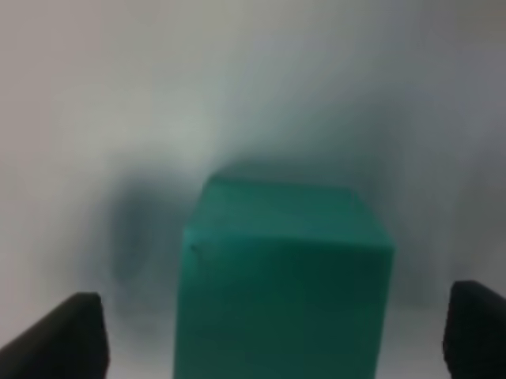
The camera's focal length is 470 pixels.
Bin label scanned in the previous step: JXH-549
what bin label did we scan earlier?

The scanned bin label was JXH-549.

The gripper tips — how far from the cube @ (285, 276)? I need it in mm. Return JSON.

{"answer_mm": 23}

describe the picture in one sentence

A close, blurry view of a green block on a greyish surface, with dark gripper fingertips at the lower left and right edges.

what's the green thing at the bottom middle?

It's a plain green block with a box-like shape.

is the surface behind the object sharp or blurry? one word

Blurry

